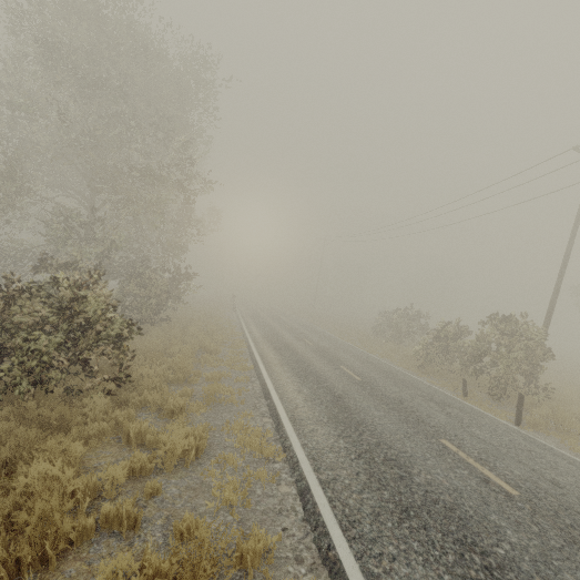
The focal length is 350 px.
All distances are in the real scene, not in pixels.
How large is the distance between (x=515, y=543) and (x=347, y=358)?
13042 millimetres

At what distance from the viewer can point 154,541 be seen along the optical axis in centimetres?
459

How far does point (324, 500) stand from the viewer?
18.5ft

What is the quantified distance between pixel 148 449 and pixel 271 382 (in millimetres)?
5583

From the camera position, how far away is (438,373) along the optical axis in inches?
692

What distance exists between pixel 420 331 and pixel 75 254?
76.2 feet

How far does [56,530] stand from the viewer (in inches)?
166

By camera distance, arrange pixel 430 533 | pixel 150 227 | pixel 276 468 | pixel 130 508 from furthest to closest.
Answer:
pixel 150 227
pixel 276 468
pixel 430 533
pixel 130 508

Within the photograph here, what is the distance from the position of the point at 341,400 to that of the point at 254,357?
6001mm

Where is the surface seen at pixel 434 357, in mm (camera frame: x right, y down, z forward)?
(7612, 3547, 18607)

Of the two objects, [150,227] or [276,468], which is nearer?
[276,468]

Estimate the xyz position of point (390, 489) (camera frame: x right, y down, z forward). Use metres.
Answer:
(1.70, 3.33, 6.07)

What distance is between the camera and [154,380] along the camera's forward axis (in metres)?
9.90

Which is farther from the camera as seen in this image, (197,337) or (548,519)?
(197,337)

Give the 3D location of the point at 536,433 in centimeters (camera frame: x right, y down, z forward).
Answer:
(770, 446, 1106)

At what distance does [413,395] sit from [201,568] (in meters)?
10.1

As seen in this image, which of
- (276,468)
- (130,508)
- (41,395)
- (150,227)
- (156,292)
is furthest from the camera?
(150,227)

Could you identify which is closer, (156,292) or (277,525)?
(277,525)

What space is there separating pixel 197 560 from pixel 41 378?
227 inches

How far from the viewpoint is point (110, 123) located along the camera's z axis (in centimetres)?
1711

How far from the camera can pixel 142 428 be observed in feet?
22.9

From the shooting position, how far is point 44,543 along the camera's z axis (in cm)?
411

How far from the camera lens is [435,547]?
15.7ft
